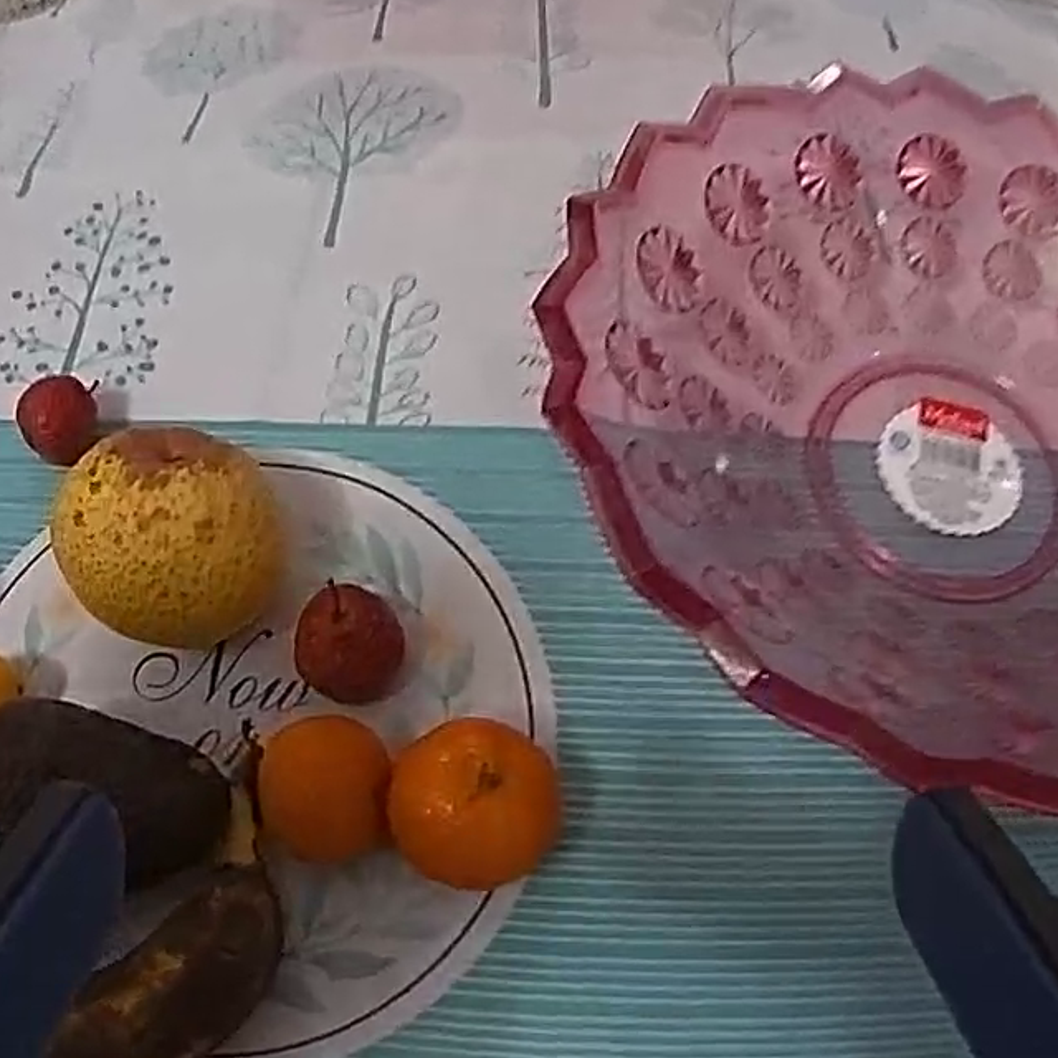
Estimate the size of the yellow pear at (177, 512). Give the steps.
Real size ≈ 6.3 cm
Edge pixels: (135, 640), (204, 433)
Apparent size = √((204 − 135)² + (640 − 433)²) = 218 px
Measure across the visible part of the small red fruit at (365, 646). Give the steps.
Real size ≈ 3.3 cm
Edge pixels: (292, 634), (406, 653)
Apparent size = √((406 − 292)² + (653 − 634)²) = 116 px
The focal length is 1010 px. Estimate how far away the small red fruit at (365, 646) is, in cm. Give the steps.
Depth = focal length × real size ÷ apparent size = 1010 × 3.3 ÷ 116 = 28.7 cm
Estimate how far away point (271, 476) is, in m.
0.336
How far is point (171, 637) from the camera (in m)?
0.278
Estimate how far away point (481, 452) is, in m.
0.337
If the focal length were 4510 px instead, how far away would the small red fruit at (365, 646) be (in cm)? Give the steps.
Depth = focal length × real size ÷ apparent size = 4510 × 3.3 ÷ 116 = 128.3 cm
